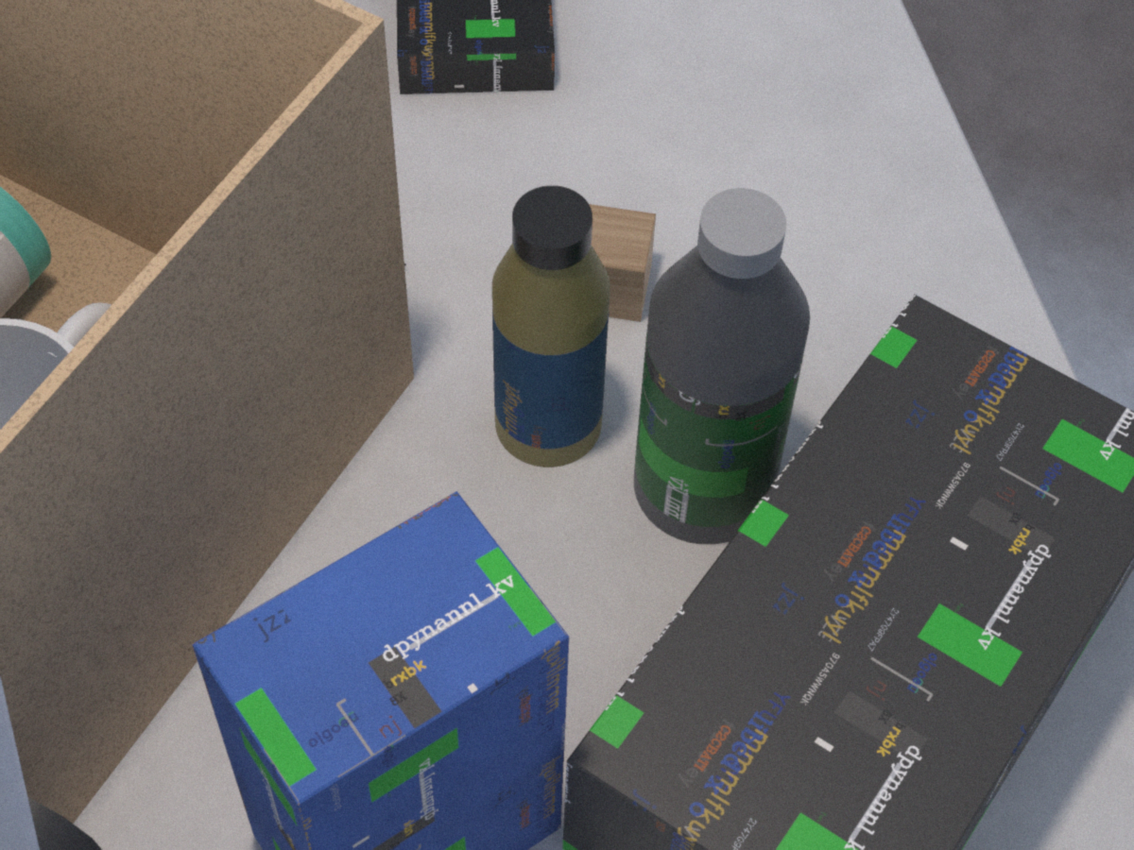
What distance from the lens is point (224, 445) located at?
2.332ft

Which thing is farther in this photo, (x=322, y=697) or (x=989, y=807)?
(x=989, y=807)

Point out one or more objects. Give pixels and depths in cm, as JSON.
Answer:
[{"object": "box", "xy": [398, 698], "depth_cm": 59.5}]

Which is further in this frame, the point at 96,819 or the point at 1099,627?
the point at 1099,627

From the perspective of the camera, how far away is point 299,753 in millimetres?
585

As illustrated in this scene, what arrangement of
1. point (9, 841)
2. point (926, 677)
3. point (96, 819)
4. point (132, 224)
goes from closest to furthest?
point (9, 841) → point (926, 677) → point (96, 819) → point (132, 224)

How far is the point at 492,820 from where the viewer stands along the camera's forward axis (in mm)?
691

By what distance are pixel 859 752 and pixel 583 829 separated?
0.107 m

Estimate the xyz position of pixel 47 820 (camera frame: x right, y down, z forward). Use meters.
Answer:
(-0.165, 0.126, 0.622)

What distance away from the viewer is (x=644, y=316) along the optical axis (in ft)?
2.872

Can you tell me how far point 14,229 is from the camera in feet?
2.719

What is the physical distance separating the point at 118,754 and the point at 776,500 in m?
0.269

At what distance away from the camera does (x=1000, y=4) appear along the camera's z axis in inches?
82.49

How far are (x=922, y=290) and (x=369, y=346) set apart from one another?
10.25 inches

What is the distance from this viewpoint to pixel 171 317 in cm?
63.1

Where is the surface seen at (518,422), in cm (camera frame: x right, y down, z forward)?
(-2.0, -0.1, 80.9)

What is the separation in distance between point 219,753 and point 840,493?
0.259 m

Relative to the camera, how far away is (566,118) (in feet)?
3.076
